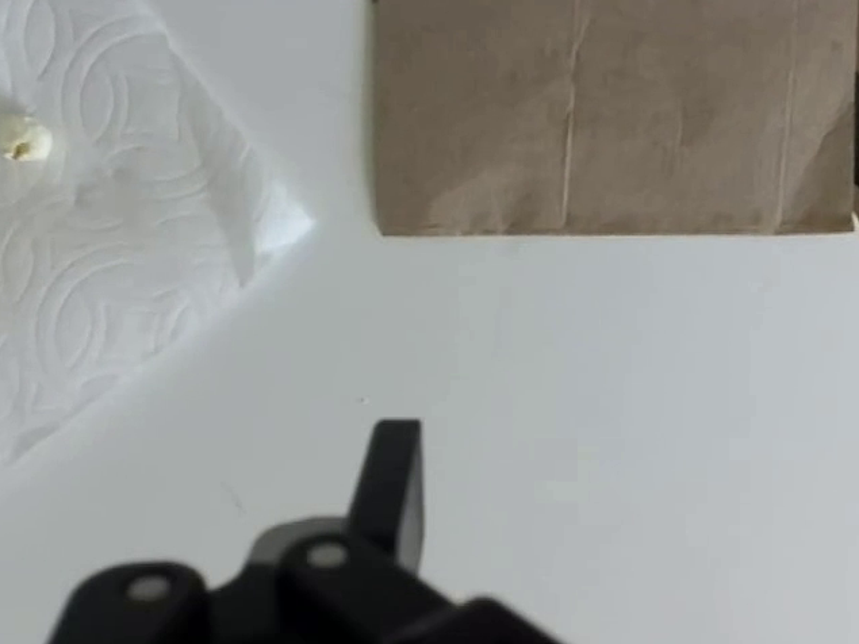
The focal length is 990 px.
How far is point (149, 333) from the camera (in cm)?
33.0
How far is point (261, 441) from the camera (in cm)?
34.0
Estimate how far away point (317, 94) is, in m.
0.330
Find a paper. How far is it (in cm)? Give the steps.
Location: (620, 52)
Endpoints: (375, 72), (854, 72)
Span in the image = 854 - 375 = 479 px
Real span ≈ 16.3 cm
Distance = focal length * real span / span in the image = 990 * 16.3 / 479 = 33.7 cm
